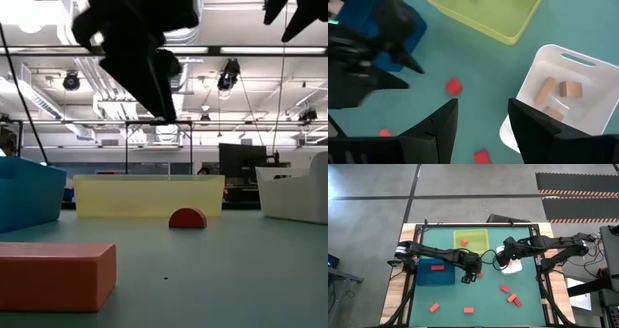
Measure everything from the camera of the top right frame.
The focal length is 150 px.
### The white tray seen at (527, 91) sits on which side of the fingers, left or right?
right

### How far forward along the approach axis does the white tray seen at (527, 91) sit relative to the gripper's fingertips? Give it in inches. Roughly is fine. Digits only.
8

